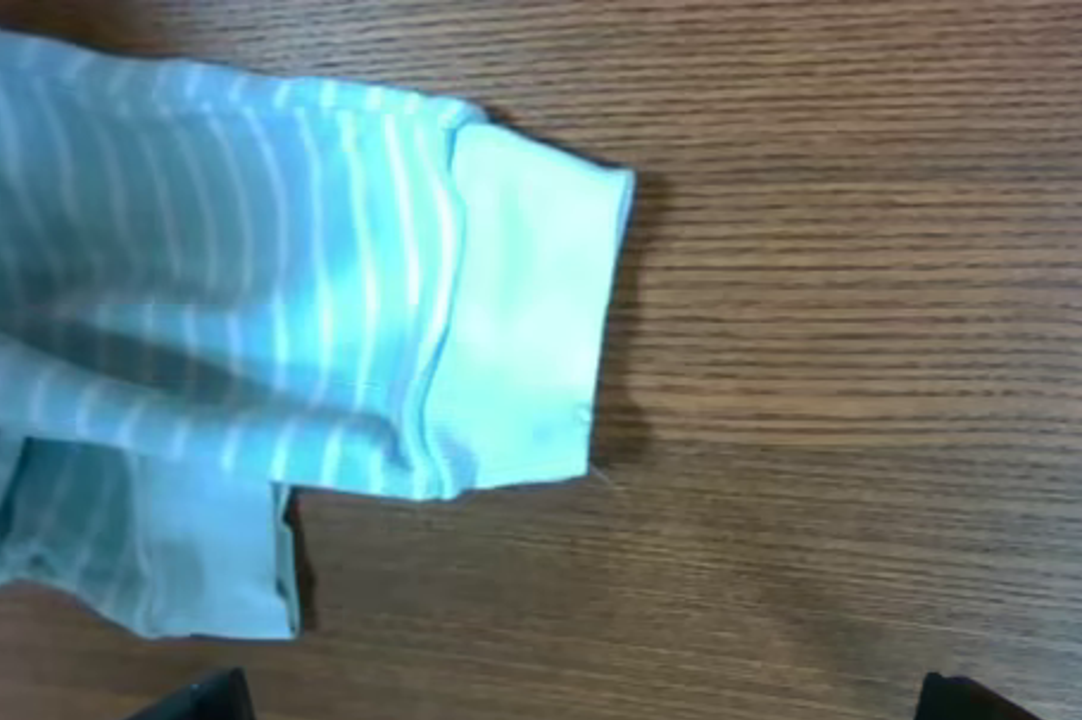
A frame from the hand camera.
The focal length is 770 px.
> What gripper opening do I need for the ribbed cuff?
0.032 m.
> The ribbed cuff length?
0.069 m.
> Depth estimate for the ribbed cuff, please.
0.152 m.
